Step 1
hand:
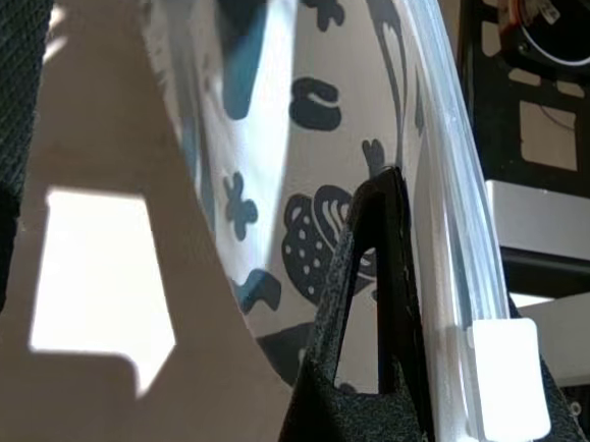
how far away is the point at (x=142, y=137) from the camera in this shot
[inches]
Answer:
10.3 inches.
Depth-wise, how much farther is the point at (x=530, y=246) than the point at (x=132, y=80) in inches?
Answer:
8.1 inches.
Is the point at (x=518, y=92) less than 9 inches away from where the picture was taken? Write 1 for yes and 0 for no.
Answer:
0
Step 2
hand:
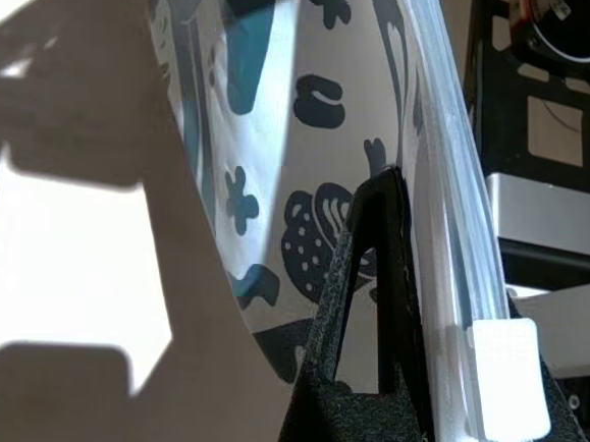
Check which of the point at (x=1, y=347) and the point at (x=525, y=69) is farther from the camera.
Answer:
The point at (x=525, y=69).
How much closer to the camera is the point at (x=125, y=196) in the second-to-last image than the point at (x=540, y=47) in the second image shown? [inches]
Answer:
10.5 inches.
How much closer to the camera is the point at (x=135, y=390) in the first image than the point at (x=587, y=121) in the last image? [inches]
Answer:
11.8 inches.
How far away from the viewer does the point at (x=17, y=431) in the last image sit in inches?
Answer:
8.7 inches.
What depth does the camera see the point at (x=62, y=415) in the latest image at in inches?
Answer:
8.9 inches.
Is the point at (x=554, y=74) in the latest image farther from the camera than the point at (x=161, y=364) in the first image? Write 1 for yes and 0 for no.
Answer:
1
